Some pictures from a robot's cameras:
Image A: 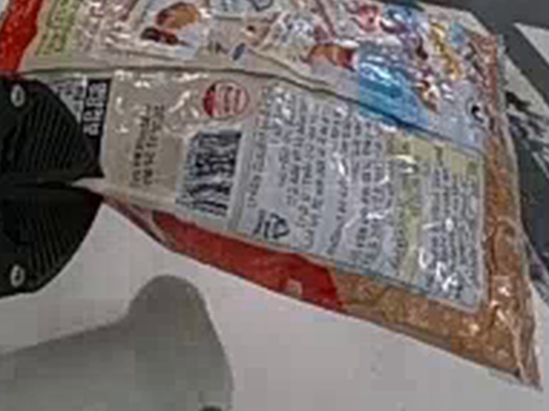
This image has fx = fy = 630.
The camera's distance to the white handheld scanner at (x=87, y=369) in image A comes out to 12.7 in.
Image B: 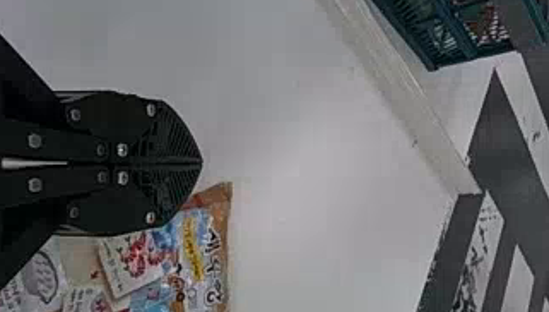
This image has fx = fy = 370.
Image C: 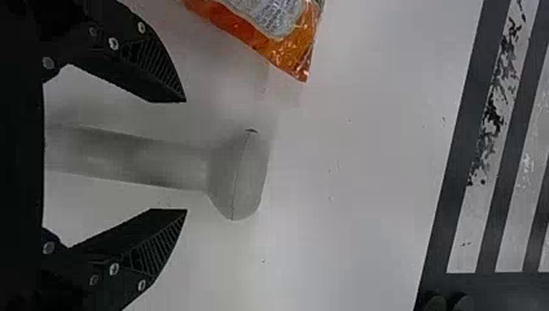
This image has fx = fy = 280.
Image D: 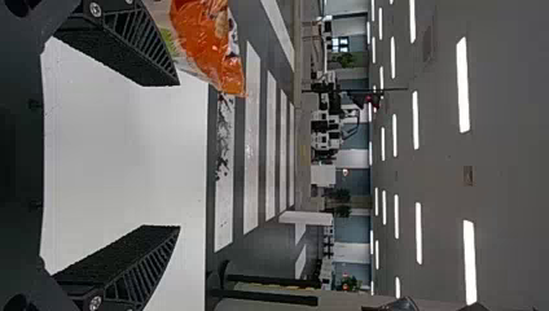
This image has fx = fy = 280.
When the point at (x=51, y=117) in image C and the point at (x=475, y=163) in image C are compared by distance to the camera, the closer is the point at (x=51, y=117) in image C.
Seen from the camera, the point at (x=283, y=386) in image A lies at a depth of 14.4 in.
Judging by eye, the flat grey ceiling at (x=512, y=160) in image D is 106.6 in from the camera.
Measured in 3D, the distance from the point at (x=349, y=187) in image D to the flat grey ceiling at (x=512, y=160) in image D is 417.9 in.
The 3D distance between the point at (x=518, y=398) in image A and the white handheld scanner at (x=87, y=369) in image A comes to 11.7 in.
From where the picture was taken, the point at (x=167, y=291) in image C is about 9.5 in away.
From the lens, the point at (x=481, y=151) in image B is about 94.0 in away.
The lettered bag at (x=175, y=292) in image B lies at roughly 10.1 in from the camera.
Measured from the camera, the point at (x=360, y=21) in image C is 12.4 in away.
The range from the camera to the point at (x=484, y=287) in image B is 92.5 in.
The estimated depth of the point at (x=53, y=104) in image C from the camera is 7.5 in.
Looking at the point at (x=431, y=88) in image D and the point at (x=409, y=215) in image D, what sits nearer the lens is the point at (x=431, y=88) in image D.
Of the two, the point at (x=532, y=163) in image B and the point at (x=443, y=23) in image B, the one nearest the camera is the point at (x=443, y=23) in image B.
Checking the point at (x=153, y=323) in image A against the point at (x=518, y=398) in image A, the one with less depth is the point at (x=153, y=323) in image A.
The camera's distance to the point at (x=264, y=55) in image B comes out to 13.9 in.
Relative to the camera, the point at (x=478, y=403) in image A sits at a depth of 16.5 in.
